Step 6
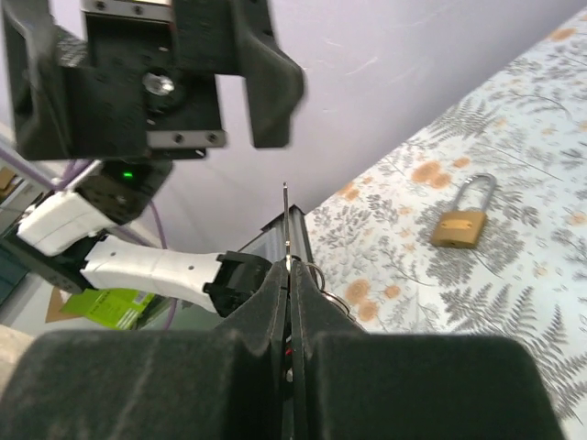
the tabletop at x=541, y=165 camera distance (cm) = 42.1
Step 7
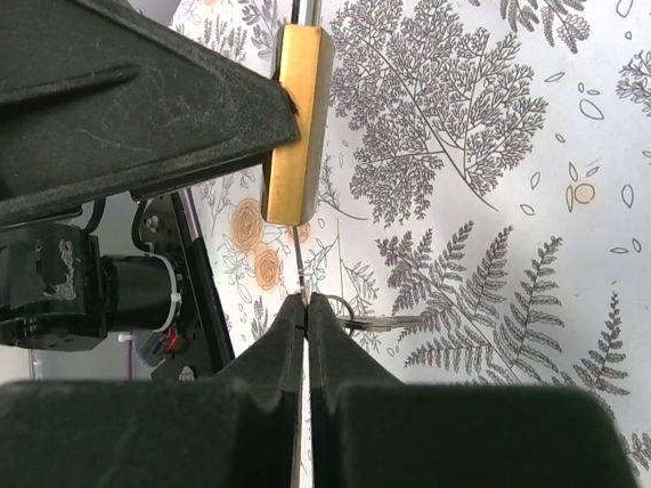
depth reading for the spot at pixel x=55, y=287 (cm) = 28.0
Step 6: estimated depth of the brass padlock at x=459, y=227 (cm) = 42.3
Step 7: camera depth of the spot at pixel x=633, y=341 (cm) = 15.8
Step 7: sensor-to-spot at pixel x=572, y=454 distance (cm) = 3.1
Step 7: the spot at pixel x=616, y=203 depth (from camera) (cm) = 16.5
